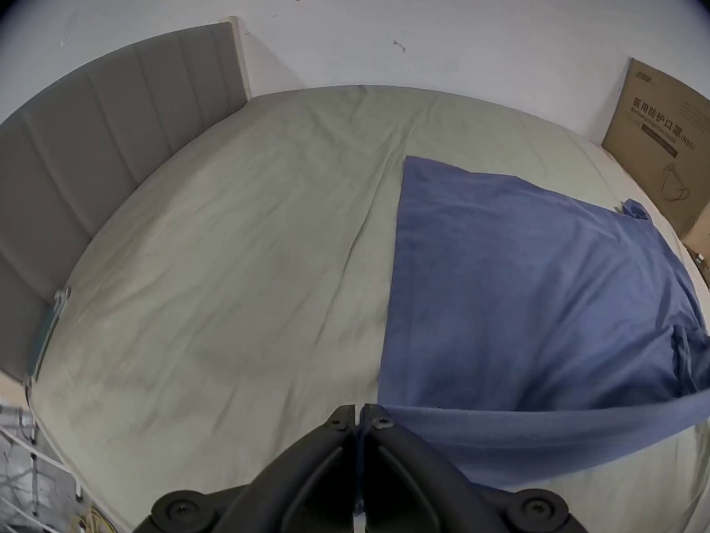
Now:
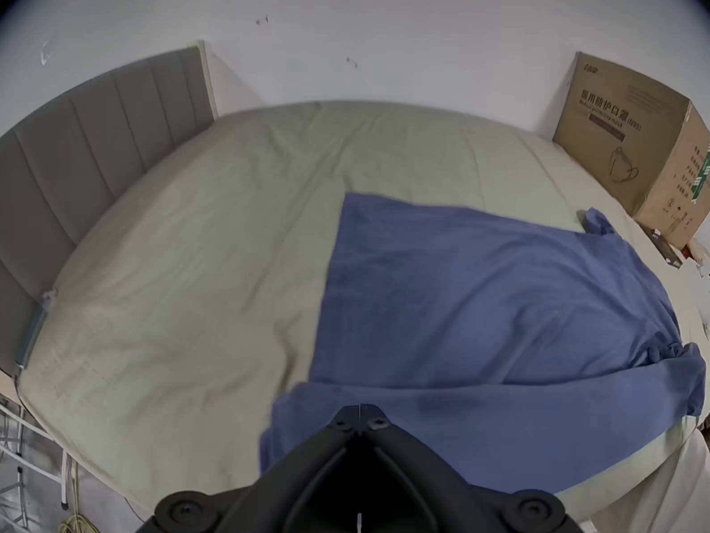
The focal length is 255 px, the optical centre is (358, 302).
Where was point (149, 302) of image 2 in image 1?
[178, 320]
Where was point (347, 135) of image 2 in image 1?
[403, 123]
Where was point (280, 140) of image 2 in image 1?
[328, 124]
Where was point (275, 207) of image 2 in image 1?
[334, 206]
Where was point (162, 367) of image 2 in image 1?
[200, 413]
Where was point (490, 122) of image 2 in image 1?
[543, 120]
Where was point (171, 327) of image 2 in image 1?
[209, 359]
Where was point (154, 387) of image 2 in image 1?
[191, 437]
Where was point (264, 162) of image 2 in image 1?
[312, 148]
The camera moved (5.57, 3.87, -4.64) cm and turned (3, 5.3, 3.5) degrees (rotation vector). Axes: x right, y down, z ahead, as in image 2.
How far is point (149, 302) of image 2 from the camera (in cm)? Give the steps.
In image 1: (178, 320)
Lens distortion: too large to triangulate
Estimated depth: about 23.4 cm
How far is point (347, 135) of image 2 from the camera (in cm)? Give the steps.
In image 1: (403, 123)
Lens distortion: too large to triangulate
Estimated depth: about 51.0 cm
